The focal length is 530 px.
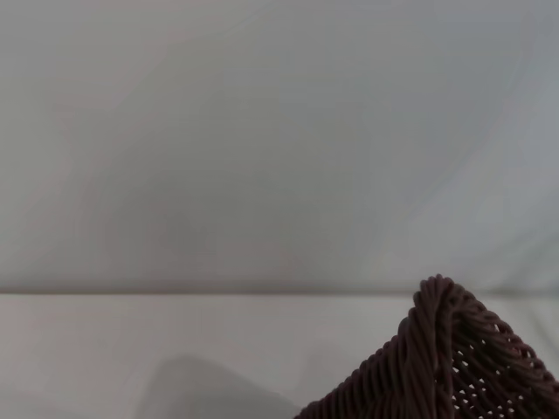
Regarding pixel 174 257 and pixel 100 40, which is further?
pixel 174 257

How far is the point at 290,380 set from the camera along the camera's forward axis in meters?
0.41

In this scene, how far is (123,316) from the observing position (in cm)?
36.6

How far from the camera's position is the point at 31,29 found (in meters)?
0.23

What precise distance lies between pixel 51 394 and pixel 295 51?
0.23 meters

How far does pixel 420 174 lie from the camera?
42.2cm

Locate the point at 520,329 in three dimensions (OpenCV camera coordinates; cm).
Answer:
(29.9, 14.3, 65.3)

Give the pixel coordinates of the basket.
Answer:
(445, 357)

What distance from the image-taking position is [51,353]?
321 millimetres

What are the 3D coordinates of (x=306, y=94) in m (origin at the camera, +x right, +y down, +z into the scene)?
(0.019, -0.069, 0.312)

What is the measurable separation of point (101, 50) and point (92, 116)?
0.04 meters

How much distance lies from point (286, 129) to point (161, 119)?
0.260 feet

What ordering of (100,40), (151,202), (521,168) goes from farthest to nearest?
(521,168) → (151,202) → (100,40)

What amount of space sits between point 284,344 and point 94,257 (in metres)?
0.17

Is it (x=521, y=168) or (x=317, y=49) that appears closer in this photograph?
(x=317, y=49)

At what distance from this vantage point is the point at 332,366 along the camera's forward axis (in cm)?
43.9

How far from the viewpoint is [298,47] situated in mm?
285

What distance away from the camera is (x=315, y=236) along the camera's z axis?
0.44 m

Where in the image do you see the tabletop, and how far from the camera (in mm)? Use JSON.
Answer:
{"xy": [131, 340], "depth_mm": 356}
